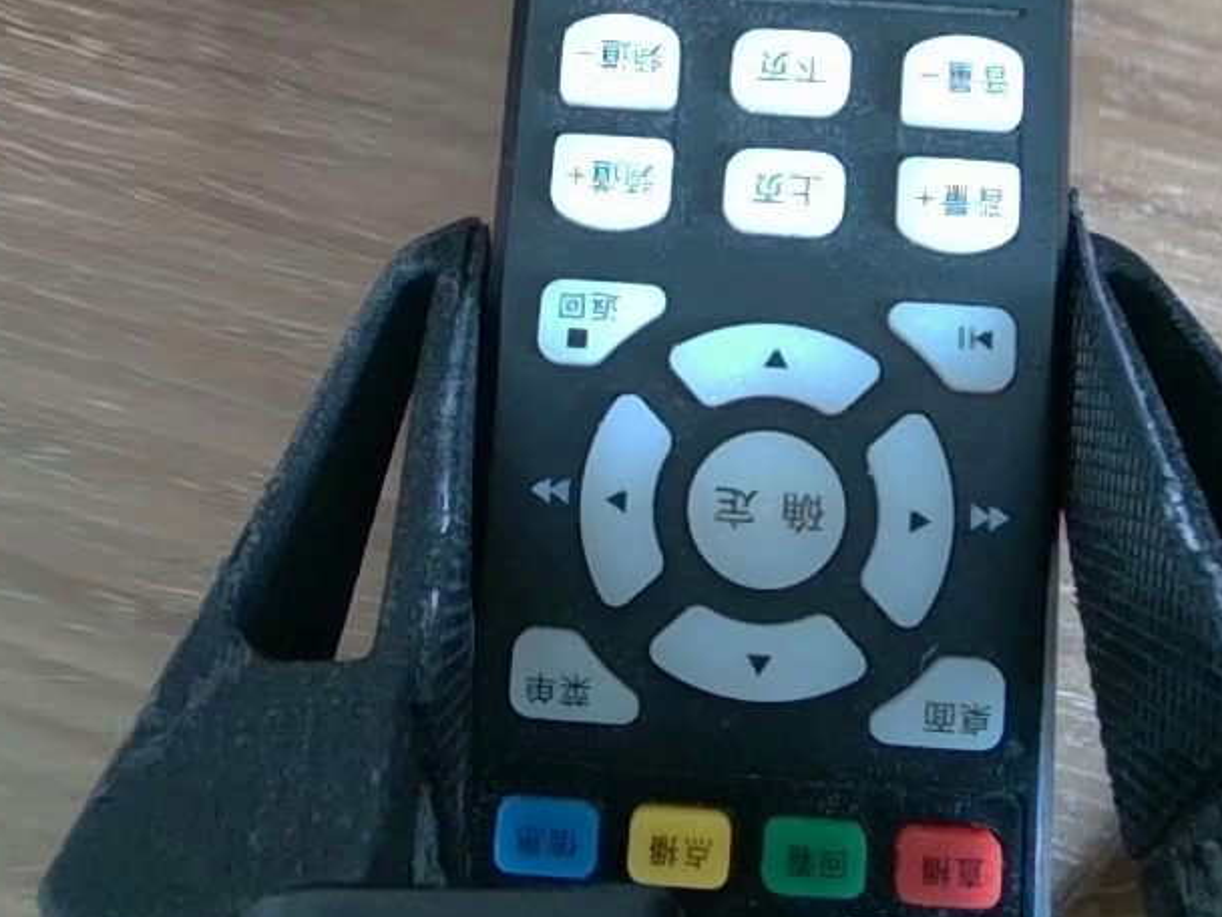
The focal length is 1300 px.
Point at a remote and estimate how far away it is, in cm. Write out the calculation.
Location: (792, 71)
Opposite edges: (487, 287), (1058, 302)
Size in pixels = √((1058 − 487)² + (302 − 287)²) = 571 px
True size ≈ 4.2 cm
Depth = focal length × true size ÷ size in pixels = 1300 × 4.2 ÷ 571 = 9.6 cm
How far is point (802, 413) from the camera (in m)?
0.094
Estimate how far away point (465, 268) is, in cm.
9.8
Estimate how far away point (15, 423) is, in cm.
15.9
